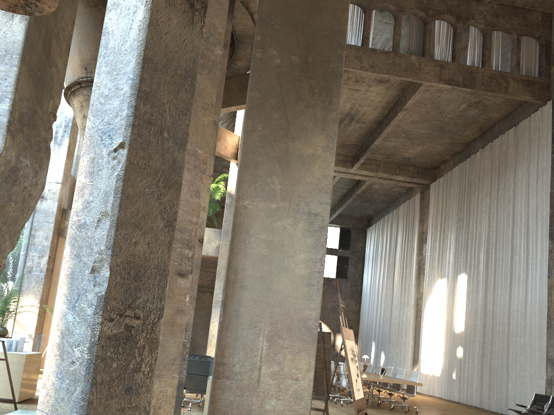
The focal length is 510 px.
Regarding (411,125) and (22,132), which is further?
(411,125)

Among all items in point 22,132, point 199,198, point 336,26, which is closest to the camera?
point 199,198

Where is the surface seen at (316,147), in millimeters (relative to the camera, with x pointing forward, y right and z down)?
(6017, 461, -692)

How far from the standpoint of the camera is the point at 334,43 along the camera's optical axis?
638 centimetres

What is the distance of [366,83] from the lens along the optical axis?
52.3 feet

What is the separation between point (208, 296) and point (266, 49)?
2334 centimetres

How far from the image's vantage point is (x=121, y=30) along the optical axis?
2.22 m

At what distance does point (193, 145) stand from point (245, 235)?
3.83 ft

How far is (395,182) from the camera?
22313 millimetres

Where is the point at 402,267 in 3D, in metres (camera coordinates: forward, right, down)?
(23.26, 5.77, 2.76)

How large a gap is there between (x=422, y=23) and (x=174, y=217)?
48.5 ft

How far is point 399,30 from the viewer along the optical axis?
14.7 m

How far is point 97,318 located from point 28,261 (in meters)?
11.3

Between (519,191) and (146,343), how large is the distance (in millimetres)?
15138

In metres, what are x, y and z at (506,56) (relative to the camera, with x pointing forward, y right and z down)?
(17.59, 7.58, -4.95)

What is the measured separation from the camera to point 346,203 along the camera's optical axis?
26087mm

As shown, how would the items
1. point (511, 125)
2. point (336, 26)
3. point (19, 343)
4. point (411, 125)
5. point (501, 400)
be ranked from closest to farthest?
1. point (336, 26)
2. point (501, 400)
3. point (511, 125)
4. point (411, 125)
5. point (19, 343)

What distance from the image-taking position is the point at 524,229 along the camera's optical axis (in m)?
14.4

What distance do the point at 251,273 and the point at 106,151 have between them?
3.63 metres

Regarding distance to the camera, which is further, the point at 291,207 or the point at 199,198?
the point at 291,207

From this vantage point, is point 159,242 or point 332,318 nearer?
point 159,242

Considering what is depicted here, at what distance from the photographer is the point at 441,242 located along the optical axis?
19.6 metres

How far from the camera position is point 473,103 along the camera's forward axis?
1636 centimetres
